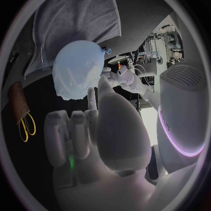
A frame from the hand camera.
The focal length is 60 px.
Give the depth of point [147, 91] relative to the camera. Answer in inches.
17.1

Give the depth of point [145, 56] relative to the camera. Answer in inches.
32.8

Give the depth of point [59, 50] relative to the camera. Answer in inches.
5.2

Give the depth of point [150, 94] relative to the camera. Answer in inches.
16.5

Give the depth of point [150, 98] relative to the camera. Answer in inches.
16.6

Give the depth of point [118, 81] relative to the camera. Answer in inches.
13.1

